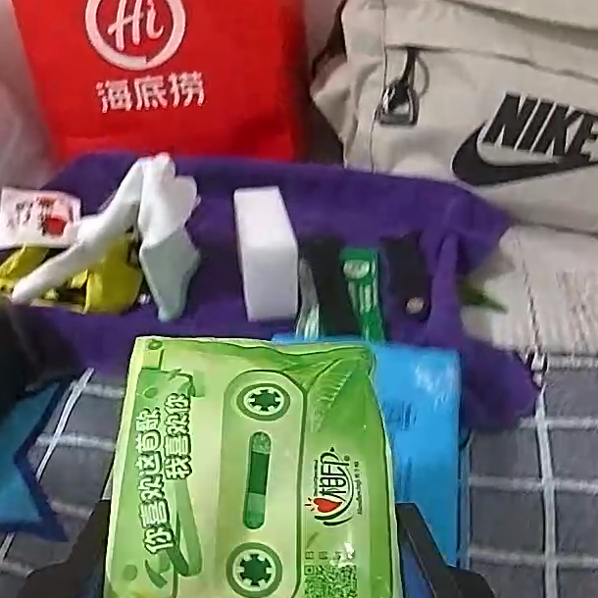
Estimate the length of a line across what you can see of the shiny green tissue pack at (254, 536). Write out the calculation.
Actual size ≈ 5.0 cm
Endpoints: (109, 531), (395, 541)
Size in the image = sqrt((395 - 109)^2 + (541 - 531)^2) = 286 px
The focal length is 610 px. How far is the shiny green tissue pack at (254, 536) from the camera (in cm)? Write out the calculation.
Depth = focal length * actual size / size in the image = 610 * 5.0 / 286 = 10.7 cm
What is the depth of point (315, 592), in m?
0.096
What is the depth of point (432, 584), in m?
0.088
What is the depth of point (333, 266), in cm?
39.8
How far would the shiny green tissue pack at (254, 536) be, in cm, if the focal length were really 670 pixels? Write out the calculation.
Depth = focal length * actual size / size in the image = 670 * 5.0 / 286 = 11.7 cm
